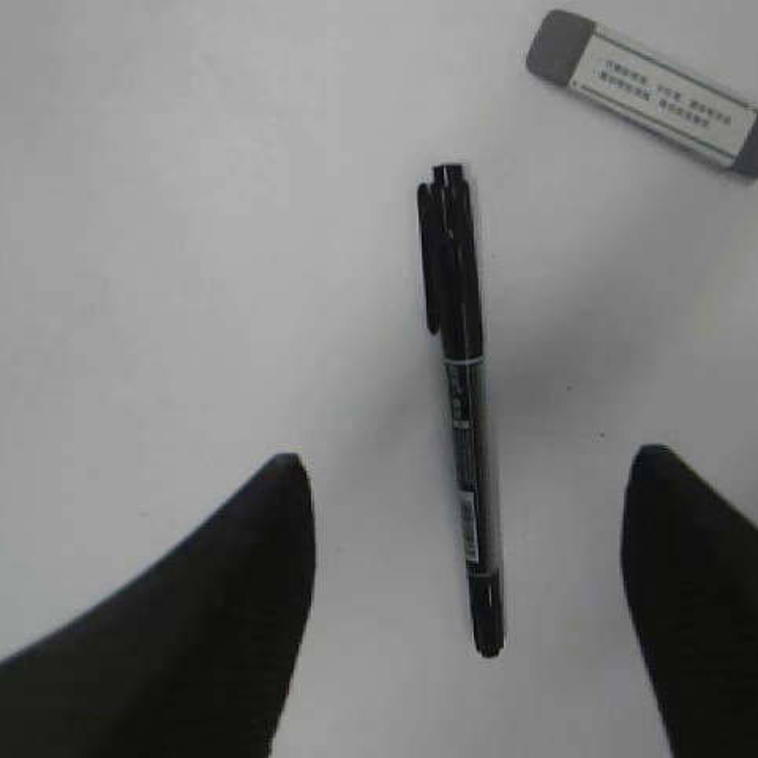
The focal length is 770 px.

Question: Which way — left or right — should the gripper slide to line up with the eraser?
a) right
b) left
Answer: a

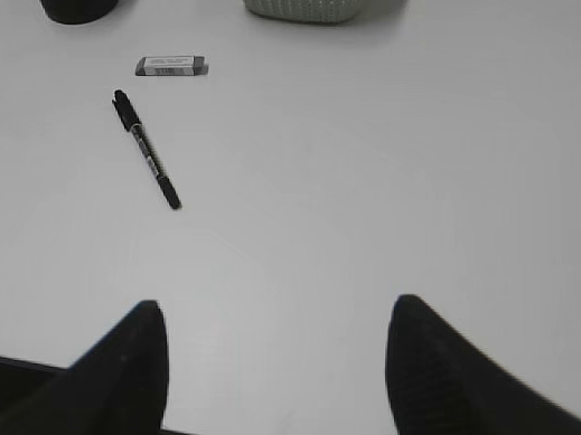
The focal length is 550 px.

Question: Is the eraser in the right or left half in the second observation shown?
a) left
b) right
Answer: a

